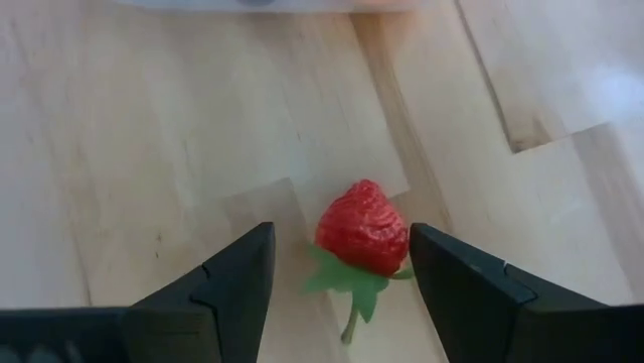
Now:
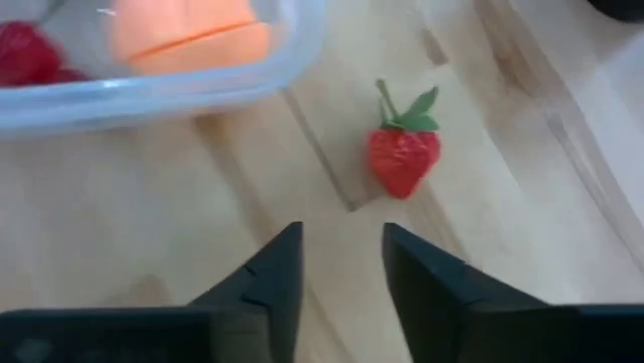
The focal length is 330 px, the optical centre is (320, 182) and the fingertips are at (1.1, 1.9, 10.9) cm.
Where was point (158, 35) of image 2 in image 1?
out of view
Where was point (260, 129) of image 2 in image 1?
[421, 39]
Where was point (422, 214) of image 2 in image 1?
[601, 172]
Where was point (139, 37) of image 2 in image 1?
out of view
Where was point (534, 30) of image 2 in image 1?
out of view
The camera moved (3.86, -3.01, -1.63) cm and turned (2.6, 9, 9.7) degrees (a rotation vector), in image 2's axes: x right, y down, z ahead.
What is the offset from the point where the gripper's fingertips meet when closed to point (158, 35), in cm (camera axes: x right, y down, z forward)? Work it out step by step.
Match in image 1: out of view, so can't triangulate
Depth by eye ≈ 12.4 cm
Right of the camera = (x − centre x) × depth / focal length = (158 − 320) × 12.4 / 330 = -6.1 cm
Down from the camera = (y − centre y) × depth / focal length = (35 − 182) × 12.4 / 330 = -5.5 cm
From the fingertips = (right, down, depth) − fingertips = (-6.1, -5.5, 12.4) − (1.1, 1.9, 10.9) = (-7.2, -7.4, 1.5) cm
Is that point where the fingertips would close? no
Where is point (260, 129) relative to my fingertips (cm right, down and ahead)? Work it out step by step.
Match in image 1: (421, 39)
Lens distortion: small
Corrected for the turn = (421, 39) rotated by (-2.6, -9, -9.7) degrees = (343, 50)
Parallax in x = 343 − 260 = 83 px
Pixels from centre = 343 − 320 = 23 px
Depth = (focal length × move right − pixels from centre × move ahead) / parallax = (330 × 3.86 − 23 × (-1.63)) / 83 = (1273.8 − (-37.49)) / 83 = 1311.29 / 83 = 15.8 cm
Right of the camera = (x − centre x) × depth / focal length = (260 − 320) × 15.8 / 330 = -2.9 cm
Down from the camera = (y − centre y) × depth / focal length = (129 − 182) × 15.8 / 330 = -2.5 cm
From the fingertips = (right, down, depth) − fingertips = (-2.9, -2.5, 15.8) − (1.1, 1.9, 10.9) = (-4.0, -4.4, 4.9) cm
Is that point where the fingertips would close? no
